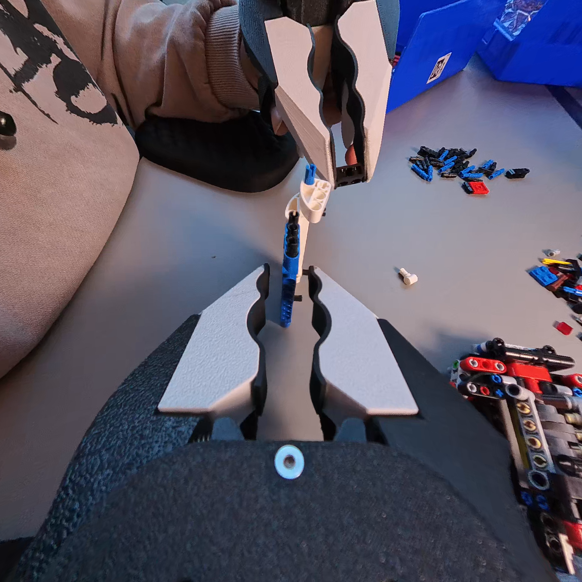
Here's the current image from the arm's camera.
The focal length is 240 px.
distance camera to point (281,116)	14.9 centimetres
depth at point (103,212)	21.2 centimetres
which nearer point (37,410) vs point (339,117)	point (37,410)
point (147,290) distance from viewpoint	19.9 centimetres
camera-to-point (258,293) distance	10.7 centimetres
